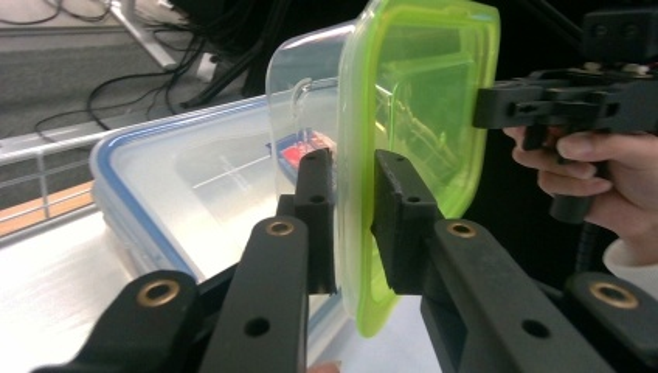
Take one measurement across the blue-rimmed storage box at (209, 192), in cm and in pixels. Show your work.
Physical size ≈ 7.3 cm
Endpoints: (106, 216), (272, 179)
Apparent size = √((272 - 106)² + (216 - 179)²) = 170 px
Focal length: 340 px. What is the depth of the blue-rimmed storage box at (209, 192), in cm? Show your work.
Depth = focal length · physical size / apparent size = 340 · 7.3 / 170 = 14.6 cm
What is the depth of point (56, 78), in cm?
121.9
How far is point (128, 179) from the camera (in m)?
0.140
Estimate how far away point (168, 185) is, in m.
0.146
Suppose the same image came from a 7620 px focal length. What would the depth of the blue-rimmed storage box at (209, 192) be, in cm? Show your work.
Depth = focal length · physical size / apparent size = 7620 · 7.3 / 170 = 327.2 cm
